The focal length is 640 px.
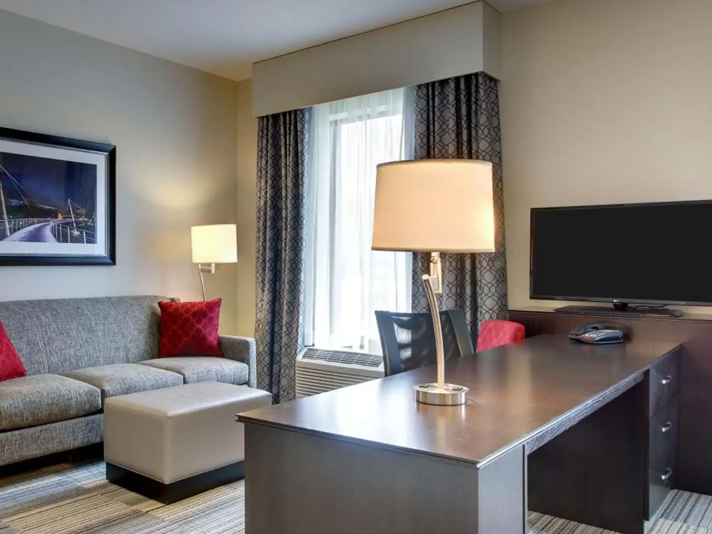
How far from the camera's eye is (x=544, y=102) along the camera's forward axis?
4.16 m

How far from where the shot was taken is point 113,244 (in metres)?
4.55

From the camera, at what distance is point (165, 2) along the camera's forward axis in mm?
3837

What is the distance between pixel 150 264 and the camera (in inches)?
191

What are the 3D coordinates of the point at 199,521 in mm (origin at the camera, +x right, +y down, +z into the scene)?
(-711, 1150, 2851)

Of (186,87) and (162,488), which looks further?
(186,87)

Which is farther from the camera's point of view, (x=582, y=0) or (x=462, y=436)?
(x=582, y=0)

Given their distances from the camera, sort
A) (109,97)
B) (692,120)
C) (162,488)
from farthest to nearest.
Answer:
1. (109,97)
2. (692,120)
3. (162,488)

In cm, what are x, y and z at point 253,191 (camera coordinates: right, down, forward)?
(-90, -66, 553)

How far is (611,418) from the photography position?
2.84 metres

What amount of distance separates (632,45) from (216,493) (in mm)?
3389

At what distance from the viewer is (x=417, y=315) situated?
2843 mm

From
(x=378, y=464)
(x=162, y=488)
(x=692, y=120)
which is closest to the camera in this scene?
(x=378, y=464)

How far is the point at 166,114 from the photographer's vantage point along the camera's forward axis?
4.98 m

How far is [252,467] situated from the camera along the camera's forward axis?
1.71 metres

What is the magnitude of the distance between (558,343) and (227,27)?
2.90m

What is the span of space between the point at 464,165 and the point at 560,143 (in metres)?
2.58

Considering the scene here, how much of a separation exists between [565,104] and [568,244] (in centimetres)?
89

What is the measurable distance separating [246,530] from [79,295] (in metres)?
3.16

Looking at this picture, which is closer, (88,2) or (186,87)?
(88,2)

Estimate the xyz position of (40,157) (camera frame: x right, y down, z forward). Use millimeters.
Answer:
(-2096, -729, 4078)

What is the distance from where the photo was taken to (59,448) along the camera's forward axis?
10.8 feet

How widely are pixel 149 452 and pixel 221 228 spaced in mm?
2124
